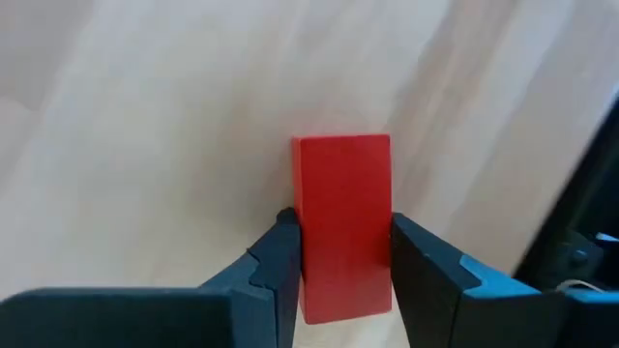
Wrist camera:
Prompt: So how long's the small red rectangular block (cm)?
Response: 5.6 centimeters

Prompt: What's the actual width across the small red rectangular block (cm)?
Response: 2.7 centimeters

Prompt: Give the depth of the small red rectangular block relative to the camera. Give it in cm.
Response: 9.2 centimeters

